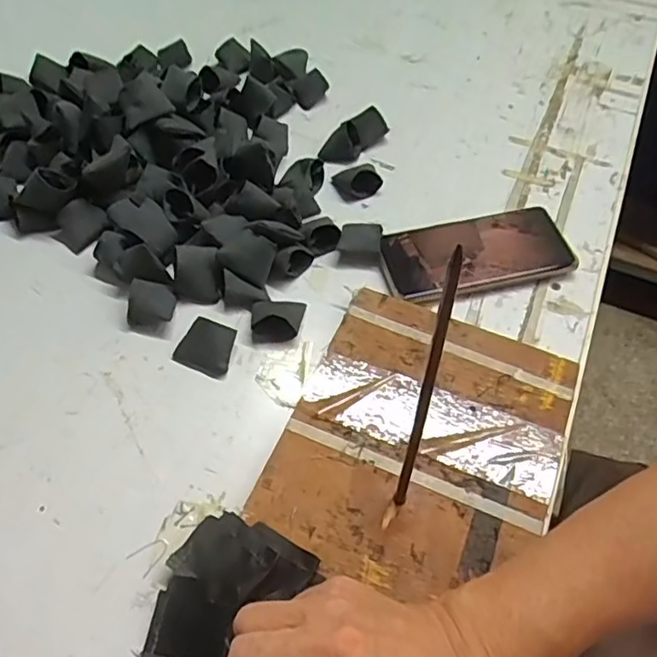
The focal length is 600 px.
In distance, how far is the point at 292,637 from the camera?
24.8cm

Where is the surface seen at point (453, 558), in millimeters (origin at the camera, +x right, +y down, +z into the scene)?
(76, 140, 368)

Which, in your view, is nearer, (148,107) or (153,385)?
(153,385)

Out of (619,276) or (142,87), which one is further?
(619,276)

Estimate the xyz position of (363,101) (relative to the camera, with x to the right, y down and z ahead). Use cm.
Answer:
(3.7, -24.0, 63.8)

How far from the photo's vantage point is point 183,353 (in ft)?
1.498

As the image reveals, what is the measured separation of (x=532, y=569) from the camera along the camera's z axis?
295 mm

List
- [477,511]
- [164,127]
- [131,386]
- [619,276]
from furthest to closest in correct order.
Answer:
1. [619,276]
2. [164,127]
3. [131,386]
4. [477,511]

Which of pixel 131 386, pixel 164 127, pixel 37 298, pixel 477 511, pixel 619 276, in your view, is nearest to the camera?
pixel 477 511

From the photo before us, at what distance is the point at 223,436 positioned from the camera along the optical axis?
426mm

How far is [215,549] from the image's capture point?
36.0 cm

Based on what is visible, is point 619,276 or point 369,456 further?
point 619,276

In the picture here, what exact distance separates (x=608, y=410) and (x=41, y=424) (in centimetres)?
118.9

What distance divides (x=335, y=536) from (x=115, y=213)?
32.8 centimetres

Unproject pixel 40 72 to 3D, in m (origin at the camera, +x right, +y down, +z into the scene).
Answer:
(-0.312, -0.278, 0.654)

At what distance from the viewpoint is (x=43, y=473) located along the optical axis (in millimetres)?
405

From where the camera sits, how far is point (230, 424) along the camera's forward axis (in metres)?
0.431

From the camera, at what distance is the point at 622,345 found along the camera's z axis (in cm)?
137.3

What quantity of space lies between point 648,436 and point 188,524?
117.4 cm

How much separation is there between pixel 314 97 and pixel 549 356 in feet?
1.247

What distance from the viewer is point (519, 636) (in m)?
0.273

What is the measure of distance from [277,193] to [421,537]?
0.312m

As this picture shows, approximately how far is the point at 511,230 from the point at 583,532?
29.3cm
